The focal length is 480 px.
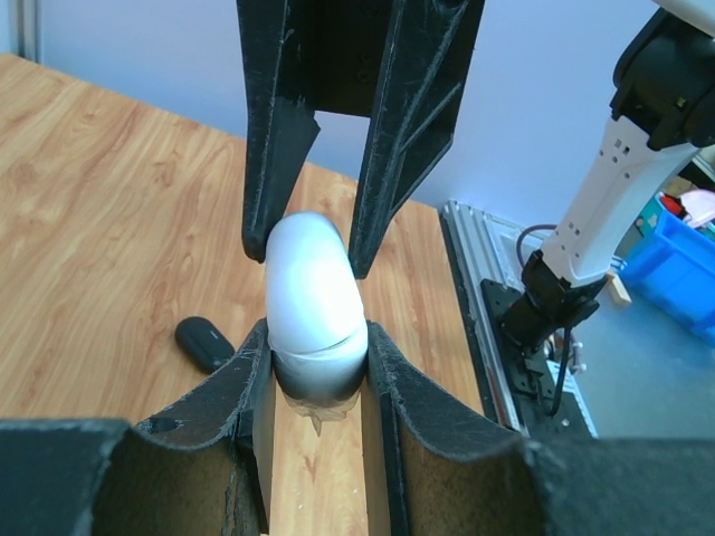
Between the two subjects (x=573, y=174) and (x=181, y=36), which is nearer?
(x=181, y=36)

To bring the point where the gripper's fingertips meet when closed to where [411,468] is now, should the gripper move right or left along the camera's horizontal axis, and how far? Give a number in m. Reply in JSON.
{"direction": "right", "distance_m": 0.017}

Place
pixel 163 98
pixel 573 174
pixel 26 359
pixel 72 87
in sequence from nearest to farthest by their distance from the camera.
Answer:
pixel 26 359, pixel 72 87, pixel 163 98, pixel 573 174

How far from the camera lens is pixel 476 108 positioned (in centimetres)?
79.4

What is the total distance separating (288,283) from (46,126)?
627mm

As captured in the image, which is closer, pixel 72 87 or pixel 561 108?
pixel 72 87

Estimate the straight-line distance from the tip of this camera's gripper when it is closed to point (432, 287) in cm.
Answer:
55.3

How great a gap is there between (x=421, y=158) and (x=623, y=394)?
66.3cm

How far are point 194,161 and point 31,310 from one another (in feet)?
1.067

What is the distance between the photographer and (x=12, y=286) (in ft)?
1.371

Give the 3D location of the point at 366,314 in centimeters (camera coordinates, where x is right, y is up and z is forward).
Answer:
(1.1, -5.7, 59.4)

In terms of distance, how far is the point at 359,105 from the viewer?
18.9 cm

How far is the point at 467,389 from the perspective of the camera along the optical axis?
0.575 metres

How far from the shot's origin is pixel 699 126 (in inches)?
15.59

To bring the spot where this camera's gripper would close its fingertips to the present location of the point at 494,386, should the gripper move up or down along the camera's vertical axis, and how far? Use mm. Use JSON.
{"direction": "down", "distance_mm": 127}

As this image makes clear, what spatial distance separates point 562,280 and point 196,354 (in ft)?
1.367

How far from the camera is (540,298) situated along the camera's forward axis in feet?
1.995

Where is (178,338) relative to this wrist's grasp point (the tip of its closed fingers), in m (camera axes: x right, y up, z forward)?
(-0.157, -0.047, 0.292)

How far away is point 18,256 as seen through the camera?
44.1cm

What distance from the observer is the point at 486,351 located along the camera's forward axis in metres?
0.639

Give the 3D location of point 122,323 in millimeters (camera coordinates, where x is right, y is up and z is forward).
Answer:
(-221, -52, 440)

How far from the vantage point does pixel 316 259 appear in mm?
124

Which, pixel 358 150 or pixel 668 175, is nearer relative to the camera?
pixel 668 175

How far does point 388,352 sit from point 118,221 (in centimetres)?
50.2

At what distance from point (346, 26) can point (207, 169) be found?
541mm

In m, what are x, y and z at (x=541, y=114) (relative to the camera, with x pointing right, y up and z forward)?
(0.297, 0.250, 0.805)

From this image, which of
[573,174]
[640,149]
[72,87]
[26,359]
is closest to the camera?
[26,359]
